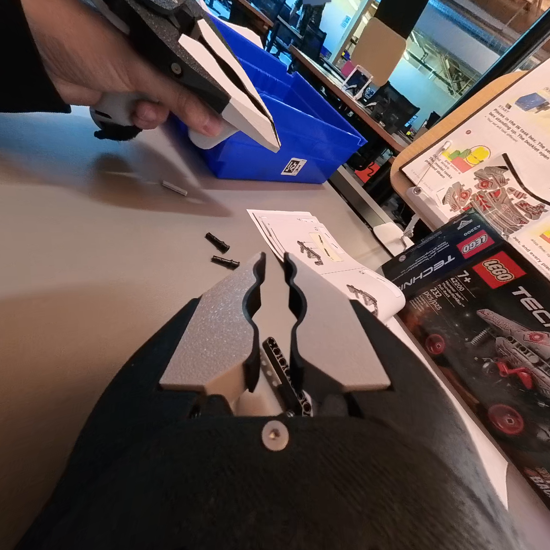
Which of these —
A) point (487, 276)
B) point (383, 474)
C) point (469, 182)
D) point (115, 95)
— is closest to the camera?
point (383, 474)

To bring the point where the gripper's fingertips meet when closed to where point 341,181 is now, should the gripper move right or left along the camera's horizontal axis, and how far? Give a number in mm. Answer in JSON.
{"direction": "right", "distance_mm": 161}

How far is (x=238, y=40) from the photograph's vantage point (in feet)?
1.145

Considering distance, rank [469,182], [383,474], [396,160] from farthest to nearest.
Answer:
[396,160] → [469,182] → [383,474]

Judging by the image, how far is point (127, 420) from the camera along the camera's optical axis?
0.182 ft

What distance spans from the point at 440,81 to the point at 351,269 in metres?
6.647

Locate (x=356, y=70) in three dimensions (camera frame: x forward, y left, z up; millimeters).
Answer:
(1595, -565, 1415)

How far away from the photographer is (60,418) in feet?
0.340

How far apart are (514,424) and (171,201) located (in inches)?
17.01

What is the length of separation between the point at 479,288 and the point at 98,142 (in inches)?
16.29

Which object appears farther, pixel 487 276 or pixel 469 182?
pixel 469 182

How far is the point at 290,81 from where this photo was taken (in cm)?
45.7

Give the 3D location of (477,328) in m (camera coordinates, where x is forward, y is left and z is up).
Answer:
(0.261, -0.229, -0.061)

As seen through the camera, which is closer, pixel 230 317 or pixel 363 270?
pixel 230 317

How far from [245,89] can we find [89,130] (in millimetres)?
153

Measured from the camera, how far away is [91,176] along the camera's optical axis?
7.34 inches

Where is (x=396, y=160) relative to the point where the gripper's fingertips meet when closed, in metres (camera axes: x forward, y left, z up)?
(0.240, -0.207, 0.181)

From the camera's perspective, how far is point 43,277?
13.1cm

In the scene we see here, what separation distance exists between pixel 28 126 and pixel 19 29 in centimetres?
8.0

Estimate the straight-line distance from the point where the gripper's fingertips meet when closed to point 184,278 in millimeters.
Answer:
76

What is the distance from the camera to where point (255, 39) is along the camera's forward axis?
0.507 metres

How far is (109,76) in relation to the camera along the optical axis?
154mm

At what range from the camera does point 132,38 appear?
0.132 metres

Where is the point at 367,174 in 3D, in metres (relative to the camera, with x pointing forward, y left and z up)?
(2.958, -1.192, 1.283)

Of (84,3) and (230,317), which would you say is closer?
(230,317)

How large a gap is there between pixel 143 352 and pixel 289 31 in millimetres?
5332

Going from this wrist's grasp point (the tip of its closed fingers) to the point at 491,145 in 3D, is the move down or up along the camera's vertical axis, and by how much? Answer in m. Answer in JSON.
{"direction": "up", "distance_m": 0.178}
